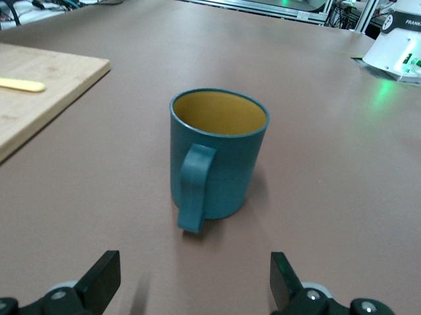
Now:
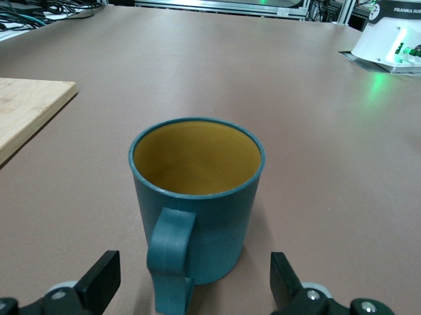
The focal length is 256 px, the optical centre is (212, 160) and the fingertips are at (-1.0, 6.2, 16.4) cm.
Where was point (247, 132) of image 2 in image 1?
[258, 103]
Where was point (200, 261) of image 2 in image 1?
[212, 194]
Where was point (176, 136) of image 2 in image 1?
[202, 102]
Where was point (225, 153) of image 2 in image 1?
[239, 119]
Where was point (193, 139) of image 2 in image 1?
[214, 106]
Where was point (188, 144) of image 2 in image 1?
[210, 109]
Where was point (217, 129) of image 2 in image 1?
[234, 100]
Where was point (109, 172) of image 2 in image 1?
[137, 134]
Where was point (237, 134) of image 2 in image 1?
[250, 105]
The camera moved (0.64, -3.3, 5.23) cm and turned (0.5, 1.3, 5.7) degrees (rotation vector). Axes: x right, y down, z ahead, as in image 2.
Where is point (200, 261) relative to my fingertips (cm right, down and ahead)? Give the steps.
Same point in image 1: (212, 194)
Lens distortion: small
Without the rotation = (212, 194) rotated by (-0.5, -1.3, -5.7) degrees = (210, 196)
Parallax in y = 196 - 261 = -65 px
Pixels from centre = 196 - 160 = 36 px
Depth = (focal length * move down - pixels from centre * move ahead) / parallax = (256 * (-3.3) - 36 * 5.23) / (-65) = (-844.8 - 188.28) / (-65) = -1033.08 / (-65) = 15.9 cm
Right of the camera = (x - centre x) * depth / focal length = (200 - 212) * 15.9 / 256 = -0.7 cm
Down from the camera = (y - centre y) * depth / focal length = (261 - 160) * 15.9 / 256 = 6.3 cm
From the fingertips = (right, down, depth) - fingertips = (-0.7, 6.3, 15.9) - (-1.0, 6.2, 16.4) = (0.3, 0.1, -0.5) cm
Between the fingers? yes
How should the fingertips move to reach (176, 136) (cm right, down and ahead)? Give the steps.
Same point in image 1: (202, 102)
Lens distortion: small
Without the rotation = (202, 102) rotated by (-0.5, -1.3, -5.7) degrees = (191, 106)
Parallax in y = 106 - 136 = -30 px
Pixels from centre = 106 - 160 = -54 px
Depth = (focal length * move down - pixels from centre * move ahead) / parallax = (256 * (-3.3) - (-54) * 5.23) / (-30) = (-844.8 - (-282.42)) / (-30) = -562.38 / (-30) = 18.7 cm
Right of the camera = (x - centre x) * depth / focal length = (176 - 212) * 18.7 / 256 = -2.6 cm
Down from the camera = (y - centre y) * depth / focal length = (136 - 160) * 18.7 / 256 = -1.8 cm
From the fingertips = (right, down, depth) - fingertips = (-2.6, -1.8, 18.7) - (-1.0, 6.2, 16.4) = (-1.6, -8.0, 2.3) cm
Between the fingers? no
